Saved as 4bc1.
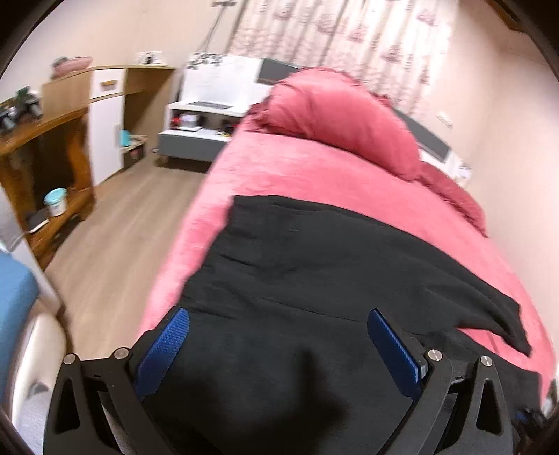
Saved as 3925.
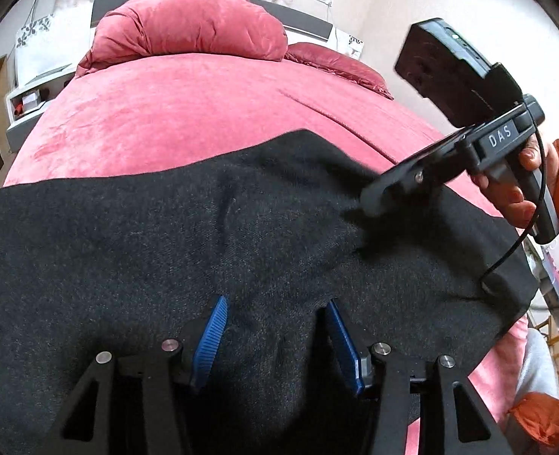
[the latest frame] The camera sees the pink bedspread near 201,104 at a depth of 0.29 meters.
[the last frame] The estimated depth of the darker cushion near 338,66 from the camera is 1.08 meters.
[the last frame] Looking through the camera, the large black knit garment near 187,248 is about 0.12 meters away.
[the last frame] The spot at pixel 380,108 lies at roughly 0.69 meters from the camera.
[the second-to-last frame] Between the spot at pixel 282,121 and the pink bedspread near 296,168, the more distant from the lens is the spot at pixel 282,121.
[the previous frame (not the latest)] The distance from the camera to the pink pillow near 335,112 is 0.73 meters.
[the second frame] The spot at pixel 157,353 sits 0.07 meters from the camera.
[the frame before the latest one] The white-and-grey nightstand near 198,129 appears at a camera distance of 1.29 meters.
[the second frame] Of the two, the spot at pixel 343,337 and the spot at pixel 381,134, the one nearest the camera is the spot at pixel 343,337.
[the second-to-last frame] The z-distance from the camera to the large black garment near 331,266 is 0.25 meters.
